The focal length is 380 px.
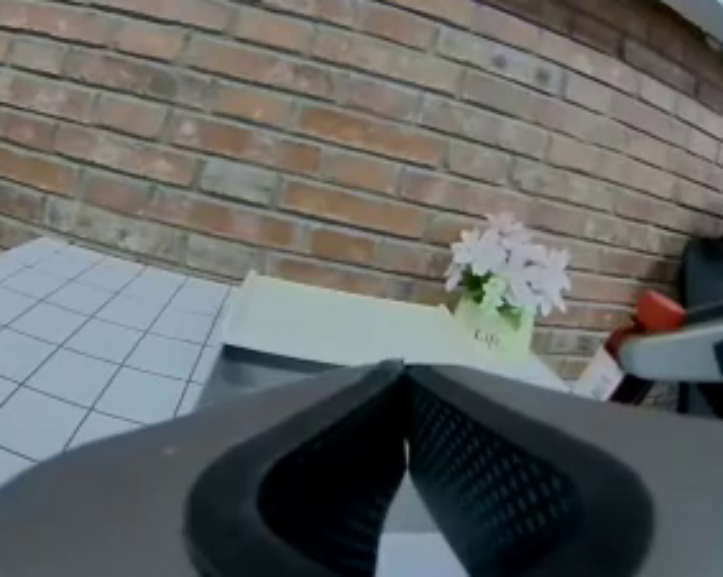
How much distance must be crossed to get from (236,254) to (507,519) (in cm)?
56.0

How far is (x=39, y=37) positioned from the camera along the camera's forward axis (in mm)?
419

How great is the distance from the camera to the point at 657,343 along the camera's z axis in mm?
195

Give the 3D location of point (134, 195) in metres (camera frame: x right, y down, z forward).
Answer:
(-0.346, -0.124, 0.531)

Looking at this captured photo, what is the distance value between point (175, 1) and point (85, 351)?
0.481m

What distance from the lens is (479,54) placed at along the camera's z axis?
0.510 metres

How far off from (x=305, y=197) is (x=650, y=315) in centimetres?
46.5

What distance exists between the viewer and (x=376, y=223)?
1.943 ft

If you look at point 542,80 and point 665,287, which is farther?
point 665,287

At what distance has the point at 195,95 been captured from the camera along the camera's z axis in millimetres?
488

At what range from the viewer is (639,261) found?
27.47 inches

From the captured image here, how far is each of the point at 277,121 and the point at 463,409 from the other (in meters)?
0.525

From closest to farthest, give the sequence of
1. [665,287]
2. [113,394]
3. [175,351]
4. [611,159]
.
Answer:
[113,394]
[175,351]
[611,159]
[665,287]

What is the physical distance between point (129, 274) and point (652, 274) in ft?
3.199

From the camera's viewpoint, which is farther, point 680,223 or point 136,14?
point 680,223

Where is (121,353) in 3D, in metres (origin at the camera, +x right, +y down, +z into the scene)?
(-0.240, 0.076, 0.372)

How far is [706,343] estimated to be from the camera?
0.173 m

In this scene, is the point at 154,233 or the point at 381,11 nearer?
the point at 381,11

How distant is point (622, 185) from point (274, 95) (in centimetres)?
65.1

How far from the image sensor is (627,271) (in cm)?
70.1

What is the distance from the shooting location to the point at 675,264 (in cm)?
72.0

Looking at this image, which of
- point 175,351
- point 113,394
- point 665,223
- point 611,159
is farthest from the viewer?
point 665,223

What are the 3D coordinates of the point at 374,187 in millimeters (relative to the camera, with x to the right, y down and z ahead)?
(19, -152, 571)
